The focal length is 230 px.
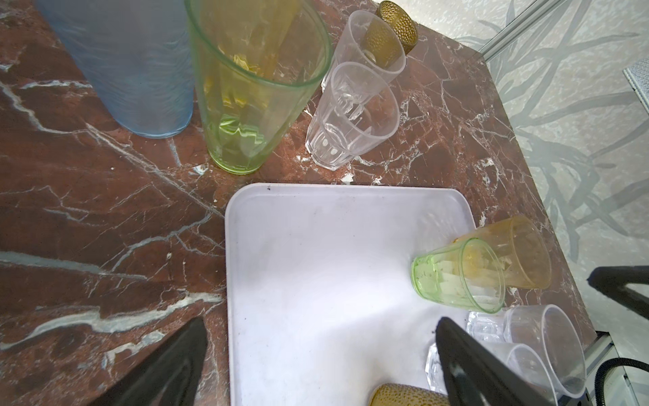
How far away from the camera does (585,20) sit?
524mm

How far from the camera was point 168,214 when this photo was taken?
0.201m

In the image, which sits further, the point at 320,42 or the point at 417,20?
the point at 417,20

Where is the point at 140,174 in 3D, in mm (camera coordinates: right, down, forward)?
(-161, -23, 200)

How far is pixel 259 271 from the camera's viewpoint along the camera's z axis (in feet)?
0.717

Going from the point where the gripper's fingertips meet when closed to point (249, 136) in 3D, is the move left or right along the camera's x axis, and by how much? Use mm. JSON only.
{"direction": "left", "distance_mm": 53}

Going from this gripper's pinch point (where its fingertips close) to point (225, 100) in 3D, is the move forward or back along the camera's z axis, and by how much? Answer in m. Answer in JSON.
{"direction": "forward", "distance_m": 0.041}

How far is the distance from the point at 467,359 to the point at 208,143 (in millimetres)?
221

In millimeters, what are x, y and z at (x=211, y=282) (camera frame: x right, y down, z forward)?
(-98, 67, 201)

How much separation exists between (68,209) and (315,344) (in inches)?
9.08

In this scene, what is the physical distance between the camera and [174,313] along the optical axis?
184 mm

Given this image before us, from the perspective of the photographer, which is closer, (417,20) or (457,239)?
(457,239)

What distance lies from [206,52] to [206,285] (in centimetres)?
16.8

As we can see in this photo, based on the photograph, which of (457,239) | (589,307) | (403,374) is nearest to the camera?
(403,374)

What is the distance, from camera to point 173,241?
0.648ft

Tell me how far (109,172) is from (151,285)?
0.097 meters

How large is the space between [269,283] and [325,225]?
0.084 metres

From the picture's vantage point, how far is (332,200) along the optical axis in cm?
27.9

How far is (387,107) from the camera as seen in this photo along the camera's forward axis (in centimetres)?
25.6

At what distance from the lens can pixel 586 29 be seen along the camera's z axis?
52.4 centimetres

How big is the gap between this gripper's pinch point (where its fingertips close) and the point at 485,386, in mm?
56

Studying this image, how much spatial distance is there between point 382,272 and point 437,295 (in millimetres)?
66

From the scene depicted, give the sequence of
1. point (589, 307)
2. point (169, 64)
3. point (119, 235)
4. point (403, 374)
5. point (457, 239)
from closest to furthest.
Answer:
point (169, 64), point (119, 235), point (403, 374), point (457, 239), point (589, 307)

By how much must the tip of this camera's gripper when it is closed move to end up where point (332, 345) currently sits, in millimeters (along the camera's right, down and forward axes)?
(9, 85, 133)

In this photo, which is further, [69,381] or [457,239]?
[457,239]

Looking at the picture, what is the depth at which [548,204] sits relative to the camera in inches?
23.15

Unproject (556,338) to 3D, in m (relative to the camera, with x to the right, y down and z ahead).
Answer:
(0.282, 0.154, 0.274)
